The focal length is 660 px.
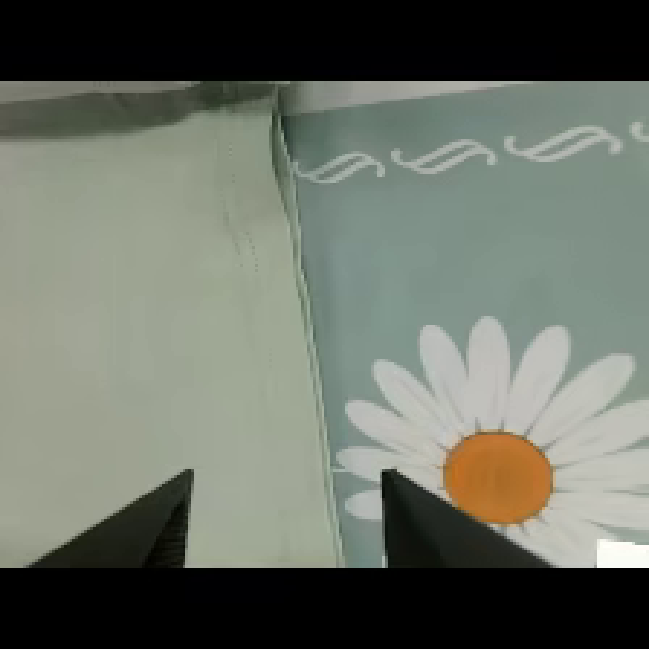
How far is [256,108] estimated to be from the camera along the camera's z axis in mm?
228

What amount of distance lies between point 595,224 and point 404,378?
0.265 ft

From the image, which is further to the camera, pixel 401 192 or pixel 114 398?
pixel 114 398

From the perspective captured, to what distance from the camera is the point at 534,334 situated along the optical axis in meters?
0.225

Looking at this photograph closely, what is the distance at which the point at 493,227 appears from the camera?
0.713 ft

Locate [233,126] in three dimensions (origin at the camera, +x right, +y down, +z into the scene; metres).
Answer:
(-0.017, -0.082, 0.232)

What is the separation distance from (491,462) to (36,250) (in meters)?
0.199

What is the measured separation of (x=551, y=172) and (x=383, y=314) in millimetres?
71

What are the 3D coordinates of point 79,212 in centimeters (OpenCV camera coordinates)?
(-8.0, -5.9, 26.3)

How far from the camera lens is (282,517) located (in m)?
0.282

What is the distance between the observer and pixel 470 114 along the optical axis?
0.683 feet

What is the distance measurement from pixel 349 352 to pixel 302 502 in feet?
0.232

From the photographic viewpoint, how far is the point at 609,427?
0.228m

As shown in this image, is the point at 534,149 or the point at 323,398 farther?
the point at 323,398

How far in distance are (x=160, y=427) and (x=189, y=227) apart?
88 mm

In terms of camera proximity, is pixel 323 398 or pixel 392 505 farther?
pixel 323 398

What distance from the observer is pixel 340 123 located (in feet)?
0.725

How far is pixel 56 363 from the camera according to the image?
0.291 metres

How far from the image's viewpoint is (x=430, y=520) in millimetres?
157

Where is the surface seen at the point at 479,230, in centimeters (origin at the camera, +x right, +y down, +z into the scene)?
(6.5, -4.3, 21.9)

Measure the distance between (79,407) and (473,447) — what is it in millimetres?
169
